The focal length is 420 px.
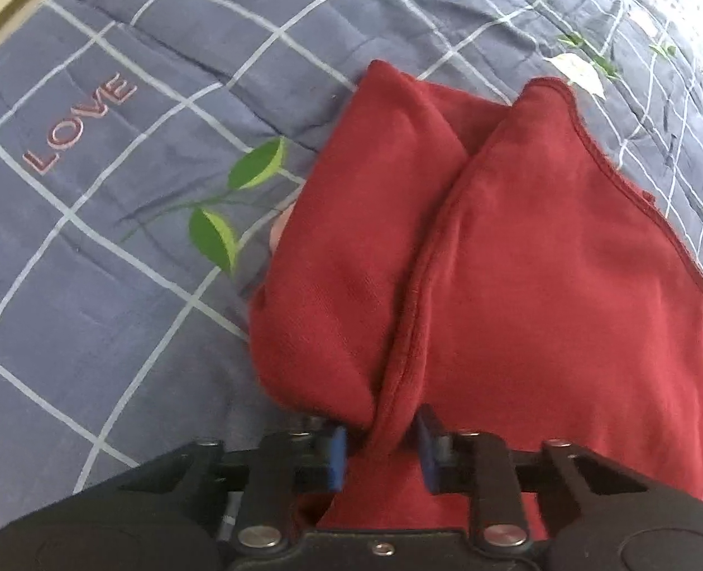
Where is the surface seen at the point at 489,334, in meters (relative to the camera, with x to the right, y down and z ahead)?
(0.057, 0.020, 0.166)

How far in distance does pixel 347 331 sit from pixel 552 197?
5.02 inches

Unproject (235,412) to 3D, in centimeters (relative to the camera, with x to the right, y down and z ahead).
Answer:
(-4.6, 4.9, 15.5)

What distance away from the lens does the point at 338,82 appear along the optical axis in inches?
7.19

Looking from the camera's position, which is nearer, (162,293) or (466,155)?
(162,293)

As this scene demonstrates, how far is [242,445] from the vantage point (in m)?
0.15

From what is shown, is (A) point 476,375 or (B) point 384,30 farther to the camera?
(B) point 384,30

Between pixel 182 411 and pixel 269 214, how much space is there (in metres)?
0.09

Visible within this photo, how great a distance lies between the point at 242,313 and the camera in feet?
0.53

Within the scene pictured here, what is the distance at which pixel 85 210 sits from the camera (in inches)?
5.70

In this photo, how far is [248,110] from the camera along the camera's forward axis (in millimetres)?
170

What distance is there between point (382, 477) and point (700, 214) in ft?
1.27

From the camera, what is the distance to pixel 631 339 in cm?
19.6

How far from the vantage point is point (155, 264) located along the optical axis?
154 mm

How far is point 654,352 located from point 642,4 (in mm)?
417

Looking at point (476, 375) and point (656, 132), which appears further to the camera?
point (656, 132)

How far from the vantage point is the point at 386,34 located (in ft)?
0.63

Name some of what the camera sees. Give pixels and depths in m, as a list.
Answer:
- blue checked quilt [71, 321]: 0.138 m
- pink word LOVE [80, 123]: 0.145 m
- dark red garment [545, 294]: 0.180 m
